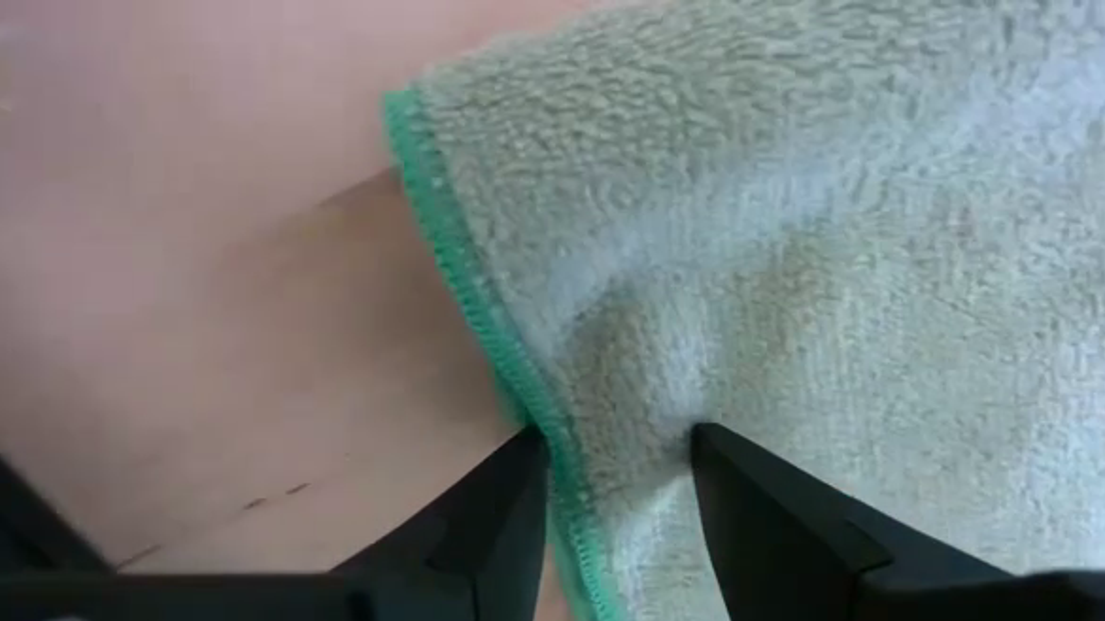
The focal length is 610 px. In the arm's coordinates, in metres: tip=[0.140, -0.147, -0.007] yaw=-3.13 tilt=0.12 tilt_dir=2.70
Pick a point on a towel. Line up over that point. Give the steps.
Towel: at (788, 210)
Going straight down, the gripper lands at: (616, 447)
Gap right in the picture ≈ 0.028 m
Gap up in the picture ≈ 0.042 m
Picture right, in the arm's axes = (cos(yaw), sin(yaw)) = (cos(-3.13), sin(-3.13)) = (-1.000, -0.012)
Picture up, in the arm's axes = (-sin(yaw), cos(yaw)) = (0.012, -1.000)
Move = gap right × picture right + gap up × picture up = 0.028 × (-1.000, -0.012) + 0.042 × (0.012, -1.000) = (-0.027, -0.042) m
New position = tip + move = (0.140, -0.147) + (-0.027, -0.042) = (0.113, -0.189) m
Distance to move = √((-0.027)² + (-0.042)²) = 0.050 m
Lined up already (within 0.02 m)? 0.050 ≥ 0.02, so no
